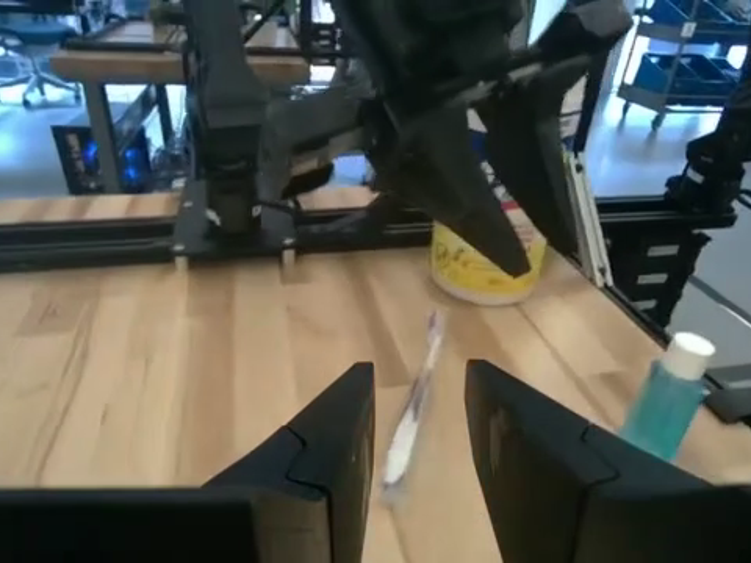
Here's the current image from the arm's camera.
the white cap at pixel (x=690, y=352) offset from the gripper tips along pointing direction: 16.9 centimeters
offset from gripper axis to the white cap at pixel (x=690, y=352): Right 17.3 centimeters and down 8.2 centimeters
